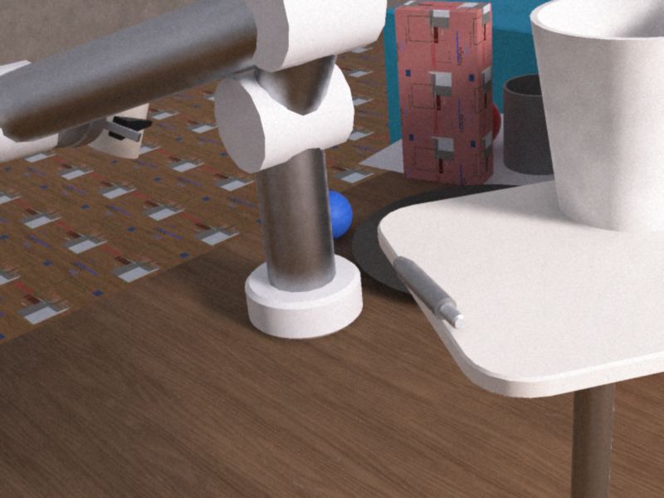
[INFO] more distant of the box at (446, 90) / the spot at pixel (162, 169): spot at pixel (162, 169)
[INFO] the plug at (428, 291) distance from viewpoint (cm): 33.9
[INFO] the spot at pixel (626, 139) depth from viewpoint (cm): 36.1
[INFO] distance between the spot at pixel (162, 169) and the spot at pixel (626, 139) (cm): 308.9
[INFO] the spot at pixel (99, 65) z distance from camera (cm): 69.4
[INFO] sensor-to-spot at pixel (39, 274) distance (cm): 269.5
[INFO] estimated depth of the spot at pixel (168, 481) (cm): 63.0
